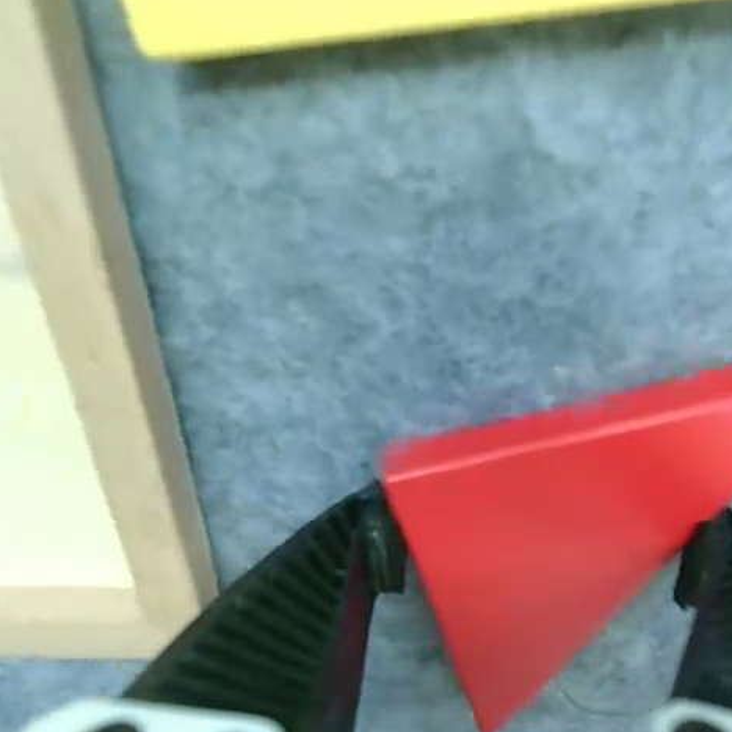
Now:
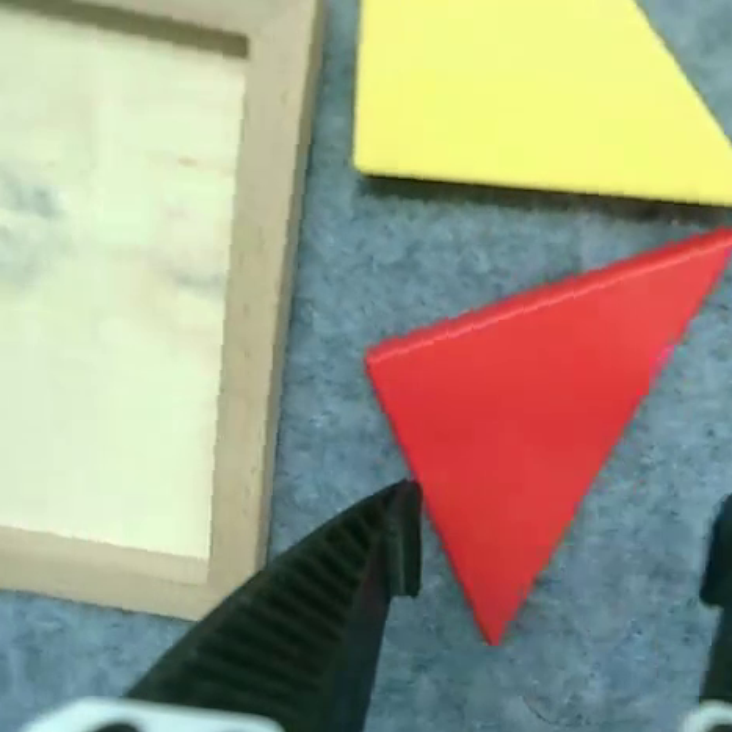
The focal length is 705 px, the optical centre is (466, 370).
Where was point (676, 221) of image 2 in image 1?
[678, 42]
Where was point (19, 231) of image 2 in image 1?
out of view
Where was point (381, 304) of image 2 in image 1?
[266, 249]
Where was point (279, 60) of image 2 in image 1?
out of view
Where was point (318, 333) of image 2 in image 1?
[193, 302]
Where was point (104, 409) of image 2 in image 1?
out of view
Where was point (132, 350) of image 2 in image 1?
out of view
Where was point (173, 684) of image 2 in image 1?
on the gripper
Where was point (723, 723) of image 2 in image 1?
on the gripper
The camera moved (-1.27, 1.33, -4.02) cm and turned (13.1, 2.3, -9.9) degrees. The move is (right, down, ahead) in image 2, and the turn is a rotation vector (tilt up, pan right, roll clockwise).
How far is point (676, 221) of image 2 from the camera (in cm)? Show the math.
Same point in image 1: (678, 42)
Lens distortion: small
With the camera's turn undone = (678, 42) rotated by (-13.1, -2.3, 9.9) degrees = (670, 259)
Disparity in y = 259 - 221 = 38 px
Pixels from centre = 259 - 370 = -111 px
Depth = (focal length * move down - pixels from centre * move ahead) / disparity = (705 * 1.33 - (-111) * (-4.02)) / 38 = (937.65 - 446.22) / 38 = 491.43 / 38 = 12.9 cm
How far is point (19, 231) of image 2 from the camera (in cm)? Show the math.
Same point in image 1: out of view, so can't triangulate
Depth ~ 12.8 cm
